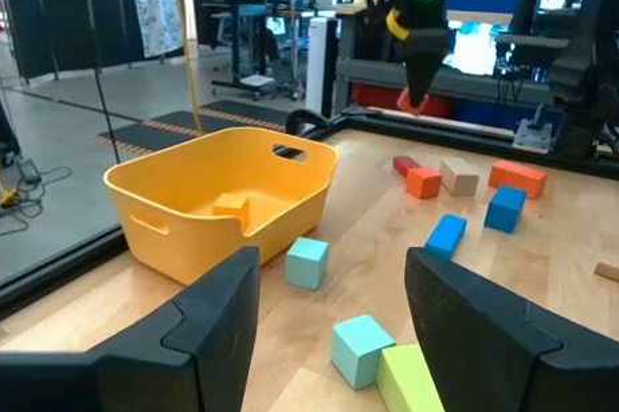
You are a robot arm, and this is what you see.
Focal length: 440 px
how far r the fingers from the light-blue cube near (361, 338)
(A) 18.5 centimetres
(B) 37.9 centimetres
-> (A)
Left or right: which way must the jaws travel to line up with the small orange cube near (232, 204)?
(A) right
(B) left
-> (B)
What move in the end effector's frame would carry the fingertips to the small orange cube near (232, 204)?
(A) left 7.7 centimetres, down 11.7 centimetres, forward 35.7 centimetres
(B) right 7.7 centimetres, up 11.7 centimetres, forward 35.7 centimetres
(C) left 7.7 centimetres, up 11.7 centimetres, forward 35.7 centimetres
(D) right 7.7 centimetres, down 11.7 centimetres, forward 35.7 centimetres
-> (A)
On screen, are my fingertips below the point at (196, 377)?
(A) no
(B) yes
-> (A)
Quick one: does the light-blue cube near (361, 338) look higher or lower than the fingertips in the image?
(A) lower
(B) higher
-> (A)
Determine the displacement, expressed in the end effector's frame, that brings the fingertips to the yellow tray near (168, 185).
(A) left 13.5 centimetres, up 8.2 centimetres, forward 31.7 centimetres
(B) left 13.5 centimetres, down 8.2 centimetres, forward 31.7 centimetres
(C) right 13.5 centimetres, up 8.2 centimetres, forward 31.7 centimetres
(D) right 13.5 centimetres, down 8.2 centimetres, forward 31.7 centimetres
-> (B)
